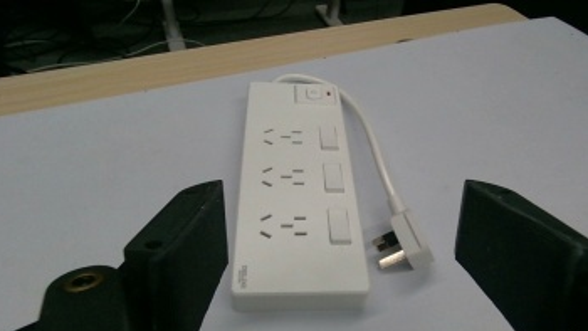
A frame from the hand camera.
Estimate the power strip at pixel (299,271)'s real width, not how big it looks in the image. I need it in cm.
The power strip at pixel (299,271): about 8.2cm.
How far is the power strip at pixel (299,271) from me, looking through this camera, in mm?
About 227mm.
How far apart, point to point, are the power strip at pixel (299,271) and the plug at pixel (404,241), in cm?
Straight line: 7.1cm.
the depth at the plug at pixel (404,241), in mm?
Looks like 240mm.
